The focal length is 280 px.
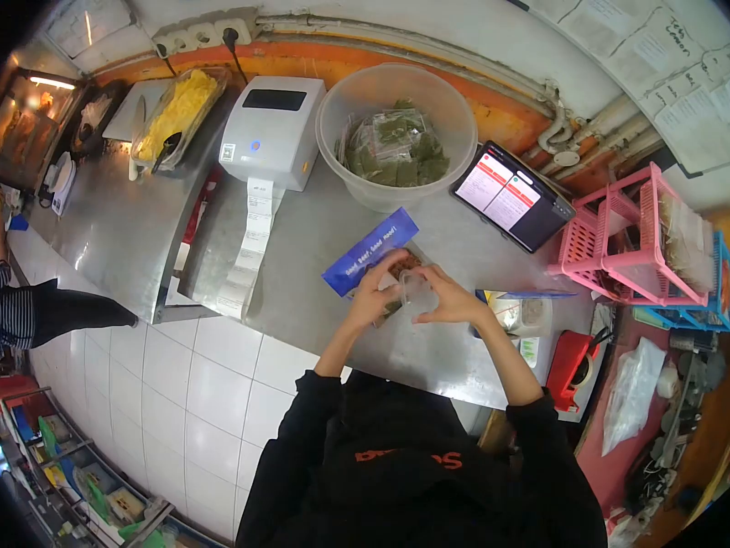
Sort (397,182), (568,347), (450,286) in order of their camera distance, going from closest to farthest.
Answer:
(450,286)
(397,182)
(568,347)

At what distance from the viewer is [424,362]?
578mm

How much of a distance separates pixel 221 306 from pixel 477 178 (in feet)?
1.999

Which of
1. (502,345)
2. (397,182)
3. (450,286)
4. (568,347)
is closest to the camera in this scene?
(502,345)

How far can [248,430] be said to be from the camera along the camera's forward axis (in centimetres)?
133.9

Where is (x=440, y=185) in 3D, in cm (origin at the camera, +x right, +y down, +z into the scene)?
(10.8, -12.9, 38.3)

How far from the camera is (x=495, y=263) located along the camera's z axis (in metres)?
0.596

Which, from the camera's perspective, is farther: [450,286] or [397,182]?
[397,182]

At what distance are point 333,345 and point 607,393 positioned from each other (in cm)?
76.9

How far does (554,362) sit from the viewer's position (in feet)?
1.870

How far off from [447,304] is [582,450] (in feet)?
2.196

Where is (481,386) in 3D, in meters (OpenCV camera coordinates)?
(0.264, 0.260, 0.569)

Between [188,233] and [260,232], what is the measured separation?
1.255 ft

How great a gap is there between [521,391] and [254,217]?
2.013 feet

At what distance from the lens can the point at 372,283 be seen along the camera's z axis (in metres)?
0.425

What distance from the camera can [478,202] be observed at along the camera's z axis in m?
0.583

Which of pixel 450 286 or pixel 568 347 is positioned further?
pixel 568 347

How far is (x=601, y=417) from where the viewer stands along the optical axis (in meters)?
0.504

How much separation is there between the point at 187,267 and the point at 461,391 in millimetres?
721

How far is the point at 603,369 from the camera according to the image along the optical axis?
54.3 centimetres

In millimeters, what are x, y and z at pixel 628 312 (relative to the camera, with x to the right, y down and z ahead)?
(740, 104, 522)

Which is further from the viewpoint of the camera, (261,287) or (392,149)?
(261,287)

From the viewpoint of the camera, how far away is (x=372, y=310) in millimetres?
414
